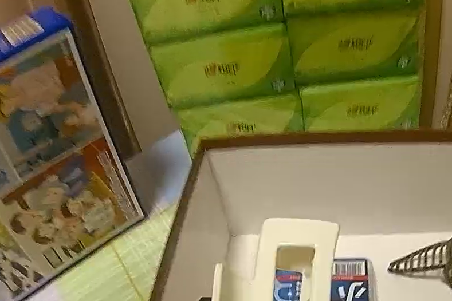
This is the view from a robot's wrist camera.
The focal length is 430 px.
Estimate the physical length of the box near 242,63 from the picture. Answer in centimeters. About 12.9 cm.
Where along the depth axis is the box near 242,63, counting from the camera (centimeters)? About 39.0 cm.
